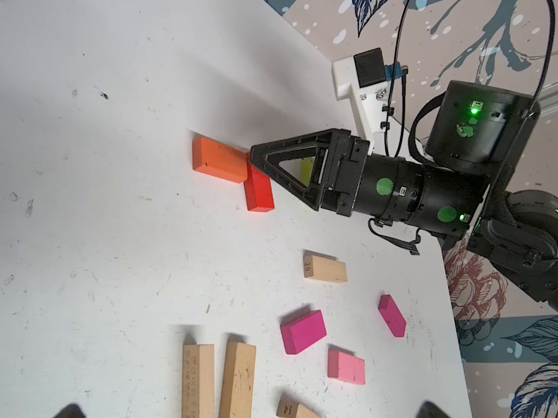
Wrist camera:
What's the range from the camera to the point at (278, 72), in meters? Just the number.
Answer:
0.487
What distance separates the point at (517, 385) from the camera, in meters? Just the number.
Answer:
0.715
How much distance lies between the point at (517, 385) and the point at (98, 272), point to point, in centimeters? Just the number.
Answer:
83.5
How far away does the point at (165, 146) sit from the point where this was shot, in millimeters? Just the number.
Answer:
306
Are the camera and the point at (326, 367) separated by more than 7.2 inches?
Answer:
yes
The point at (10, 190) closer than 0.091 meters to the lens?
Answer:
no
